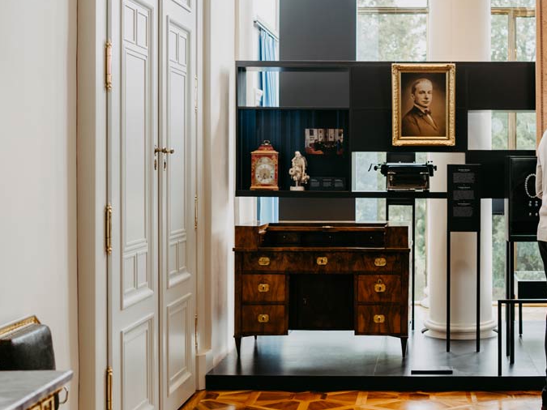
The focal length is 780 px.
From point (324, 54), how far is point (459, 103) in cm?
199

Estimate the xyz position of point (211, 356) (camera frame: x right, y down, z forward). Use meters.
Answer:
(-0.45, 1.10, 5.73)

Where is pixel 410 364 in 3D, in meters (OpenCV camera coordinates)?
(1.02, 1.18, 5.78)

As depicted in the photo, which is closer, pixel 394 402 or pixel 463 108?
pixel 394 402

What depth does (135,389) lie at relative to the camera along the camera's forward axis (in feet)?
13.5

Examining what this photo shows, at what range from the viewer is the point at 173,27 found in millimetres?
4803

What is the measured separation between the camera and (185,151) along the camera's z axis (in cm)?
516

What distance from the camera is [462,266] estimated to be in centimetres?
660

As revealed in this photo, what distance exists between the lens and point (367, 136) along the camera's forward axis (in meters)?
6.30

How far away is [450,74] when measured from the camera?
612 cm

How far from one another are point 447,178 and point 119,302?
2949 mm

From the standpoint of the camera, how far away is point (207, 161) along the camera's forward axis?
221 inches

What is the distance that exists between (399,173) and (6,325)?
3.83 m

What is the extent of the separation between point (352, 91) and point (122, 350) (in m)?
3.19

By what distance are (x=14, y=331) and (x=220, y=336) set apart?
10.9 ft

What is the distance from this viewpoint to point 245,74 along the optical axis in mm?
6460

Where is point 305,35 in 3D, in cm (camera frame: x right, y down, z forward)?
(32, -170, 781)

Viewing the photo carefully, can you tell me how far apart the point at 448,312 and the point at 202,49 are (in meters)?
2.64

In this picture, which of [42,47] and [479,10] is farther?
[479,10]

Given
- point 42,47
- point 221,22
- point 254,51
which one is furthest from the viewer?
point 254,51

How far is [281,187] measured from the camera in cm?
645

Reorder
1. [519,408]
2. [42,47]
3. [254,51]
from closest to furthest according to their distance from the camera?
[42,47], [519,408], [254,51]

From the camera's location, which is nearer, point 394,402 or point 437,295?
point 394,402
